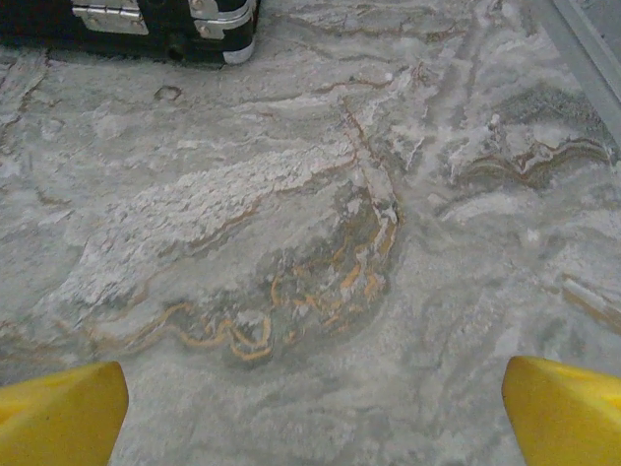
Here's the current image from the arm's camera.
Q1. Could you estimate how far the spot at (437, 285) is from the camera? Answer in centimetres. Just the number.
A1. 17.4

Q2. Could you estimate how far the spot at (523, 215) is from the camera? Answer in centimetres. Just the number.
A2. 18.9

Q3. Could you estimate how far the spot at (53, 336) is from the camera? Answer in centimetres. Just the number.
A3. 16.1

